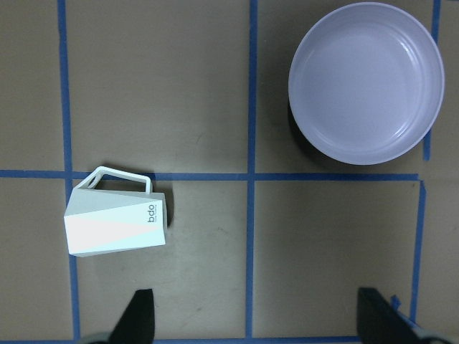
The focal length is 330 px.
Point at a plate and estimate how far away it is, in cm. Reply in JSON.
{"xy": [367, 74], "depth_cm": 43.3}
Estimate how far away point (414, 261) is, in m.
0.476
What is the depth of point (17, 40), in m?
0.411
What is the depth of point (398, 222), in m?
0.467
